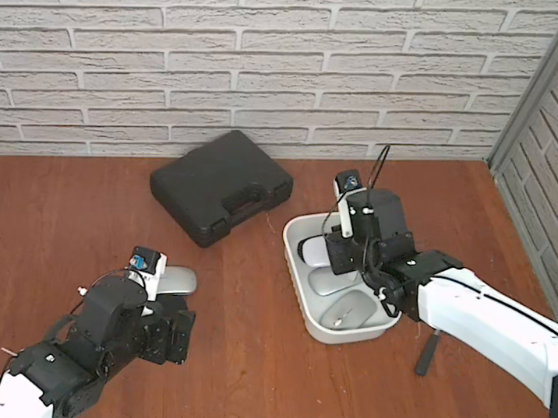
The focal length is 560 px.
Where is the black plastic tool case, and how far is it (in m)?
(210, 187), 1.117 m
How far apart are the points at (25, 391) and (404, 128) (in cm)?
96.1
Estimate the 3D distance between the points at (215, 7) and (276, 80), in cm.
20.0
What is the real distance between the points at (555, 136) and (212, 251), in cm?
69.1
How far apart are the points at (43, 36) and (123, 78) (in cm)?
16.6
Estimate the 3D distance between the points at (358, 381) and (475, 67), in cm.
64.5
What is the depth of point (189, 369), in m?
0.930
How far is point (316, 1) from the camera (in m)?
0.987
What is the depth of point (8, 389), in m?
0.556
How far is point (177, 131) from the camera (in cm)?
121.8
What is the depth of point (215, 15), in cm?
100.8
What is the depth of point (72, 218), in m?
1.130
